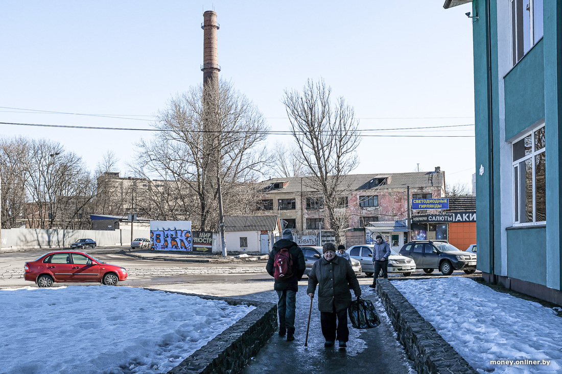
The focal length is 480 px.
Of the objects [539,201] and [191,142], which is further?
[191,142]

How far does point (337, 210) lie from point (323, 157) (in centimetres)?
425

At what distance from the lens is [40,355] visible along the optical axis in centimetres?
466

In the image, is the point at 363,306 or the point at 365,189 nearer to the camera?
the point at 363,306

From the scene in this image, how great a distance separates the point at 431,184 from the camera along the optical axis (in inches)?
2105

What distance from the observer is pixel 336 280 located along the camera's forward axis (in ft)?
23.2

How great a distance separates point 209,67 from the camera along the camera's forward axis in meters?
51.8

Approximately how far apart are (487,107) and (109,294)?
955cm

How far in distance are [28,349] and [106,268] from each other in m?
14.1

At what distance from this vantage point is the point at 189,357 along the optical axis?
483cm

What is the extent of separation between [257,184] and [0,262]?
25.9 metres

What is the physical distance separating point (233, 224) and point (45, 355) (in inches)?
1548

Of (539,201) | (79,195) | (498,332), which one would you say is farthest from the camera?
(79,195)

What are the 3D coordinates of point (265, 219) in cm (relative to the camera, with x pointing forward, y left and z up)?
(4331, 141, -291)

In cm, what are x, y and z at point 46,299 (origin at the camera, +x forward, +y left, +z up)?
(843, 414, -198)

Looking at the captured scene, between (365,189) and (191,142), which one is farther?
(365,189)

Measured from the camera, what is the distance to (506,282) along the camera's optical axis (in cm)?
1084

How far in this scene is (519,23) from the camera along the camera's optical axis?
33.9 feet

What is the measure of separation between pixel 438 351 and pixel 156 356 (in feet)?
9.77

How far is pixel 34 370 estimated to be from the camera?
4320 mm

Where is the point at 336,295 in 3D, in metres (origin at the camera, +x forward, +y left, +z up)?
(7.04, -0.82, -1.60)

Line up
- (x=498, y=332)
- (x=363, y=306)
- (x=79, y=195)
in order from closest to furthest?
1. (x=498, y=332)
2. (x=363, y=306)
3. (x=79, y=195)

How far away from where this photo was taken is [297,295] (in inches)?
569
